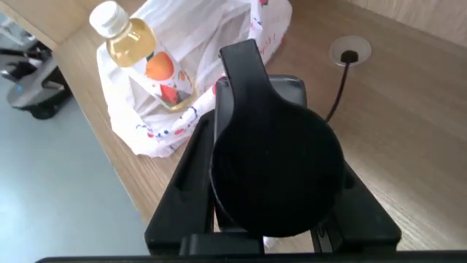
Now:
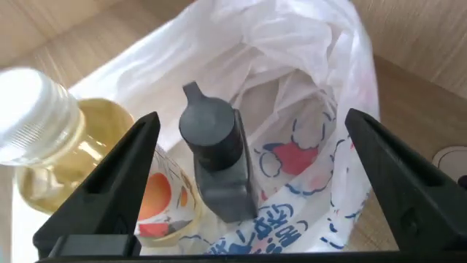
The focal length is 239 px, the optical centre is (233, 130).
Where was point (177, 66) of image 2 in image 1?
[173, 10]
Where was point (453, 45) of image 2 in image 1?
out of view
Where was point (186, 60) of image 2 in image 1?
[178, 6]
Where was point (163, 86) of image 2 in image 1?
[166, 23]
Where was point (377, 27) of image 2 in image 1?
out of view
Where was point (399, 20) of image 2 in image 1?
out of view
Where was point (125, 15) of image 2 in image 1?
out of view
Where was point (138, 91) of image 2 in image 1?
[152, 27]
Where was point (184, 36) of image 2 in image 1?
out of view
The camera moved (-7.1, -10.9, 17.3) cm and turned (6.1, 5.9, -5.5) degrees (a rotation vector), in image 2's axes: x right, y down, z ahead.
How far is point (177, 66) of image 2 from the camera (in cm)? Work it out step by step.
In image 1: (173, 10)
Lens distortion: small
Corrected for the turn = (173, 10) rotated by (-6.1, -5.9, 5.5) degrees = (160, 31)
Parallax in y = 31 − 66 = -35 px
Pixels from centre = 31 − 130 = -99 px
Depth = (focal length × move down − pixels from centre × move ahead) / parallax = (239 × (-10.9) − (-99) × 17.3) / (-35) = (-2605.1 − (-1712.7)) / (-35) = -892.4 / (-35) = 25.5 cm
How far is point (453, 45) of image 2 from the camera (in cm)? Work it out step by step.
In image 1: out of view, so can't triangulate
Depth by eye ≈ 21.1 cm
